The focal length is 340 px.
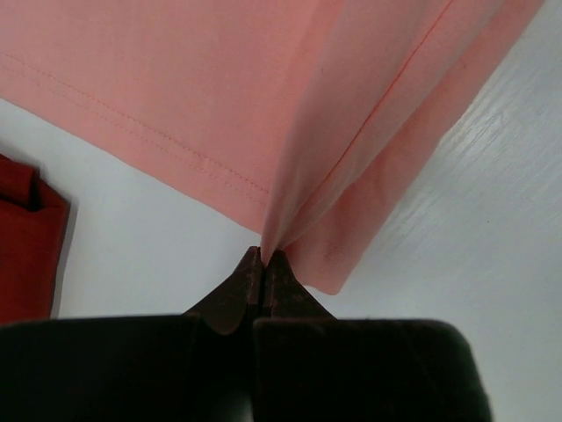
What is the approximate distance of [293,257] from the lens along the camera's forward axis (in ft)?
0.552

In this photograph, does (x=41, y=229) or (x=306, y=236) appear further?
(x=41, y=229)

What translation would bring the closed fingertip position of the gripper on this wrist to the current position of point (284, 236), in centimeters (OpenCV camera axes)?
(0.6, -0.7, 0.2)

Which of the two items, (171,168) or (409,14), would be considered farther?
(171,168)

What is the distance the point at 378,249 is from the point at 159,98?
0.390 feet

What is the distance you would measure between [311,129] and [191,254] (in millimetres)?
100

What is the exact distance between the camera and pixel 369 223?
0.151 metres

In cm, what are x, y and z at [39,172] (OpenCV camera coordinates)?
(-13.9, -2.5, 19.3)

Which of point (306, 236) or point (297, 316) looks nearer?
point (297, 316)

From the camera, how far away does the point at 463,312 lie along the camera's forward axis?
0.162 meters

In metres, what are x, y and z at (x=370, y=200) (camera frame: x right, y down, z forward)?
(0.037, -0.007, 0.145)

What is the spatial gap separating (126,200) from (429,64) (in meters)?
0.157

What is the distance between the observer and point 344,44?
0.393 feet

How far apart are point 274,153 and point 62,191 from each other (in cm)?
13.2

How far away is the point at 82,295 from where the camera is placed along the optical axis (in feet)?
0.793

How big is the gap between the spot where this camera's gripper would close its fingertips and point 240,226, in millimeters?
31

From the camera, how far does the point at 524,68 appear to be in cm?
10.9

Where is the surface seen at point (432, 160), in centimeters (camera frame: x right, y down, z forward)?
(5.7, -2.1, 13.2)

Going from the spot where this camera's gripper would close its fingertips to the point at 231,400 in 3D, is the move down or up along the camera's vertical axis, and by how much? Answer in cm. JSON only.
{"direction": "down", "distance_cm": 1.7}

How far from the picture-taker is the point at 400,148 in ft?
0.431

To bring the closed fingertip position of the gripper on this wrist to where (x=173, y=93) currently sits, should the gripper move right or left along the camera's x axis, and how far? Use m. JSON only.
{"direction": "left", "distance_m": 0.042}

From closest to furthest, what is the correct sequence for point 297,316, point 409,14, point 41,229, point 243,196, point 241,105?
point 297,316, point 409,14, point 241,105, point 243,196, point 41,229

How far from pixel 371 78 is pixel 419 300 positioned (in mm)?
105

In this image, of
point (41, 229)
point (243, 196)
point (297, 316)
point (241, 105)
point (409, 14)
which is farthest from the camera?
point (41, 229)

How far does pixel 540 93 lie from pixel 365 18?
0.205 ft

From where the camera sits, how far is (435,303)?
164 millimetres

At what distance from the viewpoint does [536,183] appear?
125 mm
